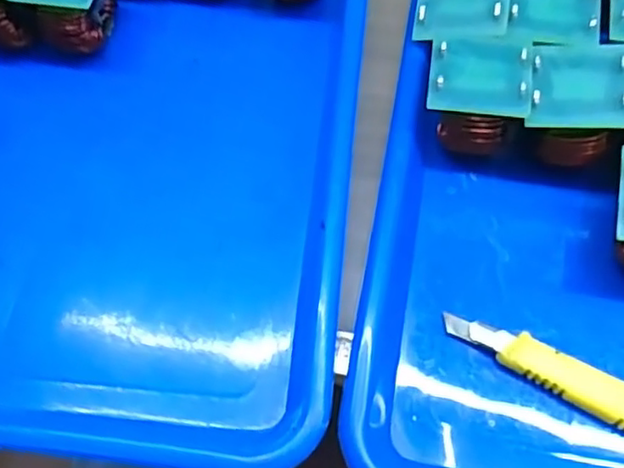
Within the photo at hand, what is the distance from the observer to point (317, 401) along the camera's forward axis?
0.258 meters

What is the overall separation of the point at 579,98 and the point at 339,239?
0.420 ft

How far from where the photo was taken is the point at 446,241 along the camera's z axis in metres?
0.314

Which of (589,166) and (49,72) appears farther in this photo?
(49,72)

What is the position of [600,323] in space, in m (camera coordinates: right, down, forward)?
(0.130, 0.040, 0.288)

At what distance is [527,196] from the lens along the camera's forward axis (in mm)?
322

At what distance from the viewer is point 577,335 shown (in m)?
0.286

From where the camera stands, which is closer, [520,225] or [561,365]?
[561,365]

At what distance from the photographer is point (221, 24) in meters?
0.402

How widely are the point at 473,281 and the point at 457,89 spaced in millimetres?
90

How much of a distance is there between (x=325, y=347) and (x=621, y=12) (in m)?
0.218

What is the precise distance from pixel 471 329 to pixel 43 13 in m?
0.287

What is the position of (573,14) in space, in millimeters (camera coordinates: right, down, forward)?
(130, -108, 316)

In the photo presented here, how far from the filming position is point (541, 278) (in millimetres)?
300

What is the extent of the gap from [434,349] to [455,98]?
0.379 feet

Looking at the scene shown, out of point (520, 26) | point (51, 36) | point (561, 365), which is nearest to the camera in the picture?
point (561, 365)

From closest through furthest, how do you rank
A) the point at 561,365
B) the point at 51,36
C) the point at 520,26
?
the point at 561,365 < the point at 520,26 < the point at 51,36

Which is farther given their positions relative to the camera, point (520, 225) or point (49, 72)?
point (49, 72)

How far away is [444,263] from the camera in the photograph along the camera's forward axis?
307 mm

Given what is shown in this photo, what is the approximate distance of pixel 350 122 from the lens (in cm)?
31.9

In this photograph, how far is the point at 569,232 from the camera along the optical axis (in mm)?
309

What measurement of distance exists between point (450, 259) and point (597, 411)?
0.298 ft

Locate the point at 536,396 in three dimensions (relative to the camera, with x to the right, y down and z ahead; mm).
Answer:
(96, 69, 275)
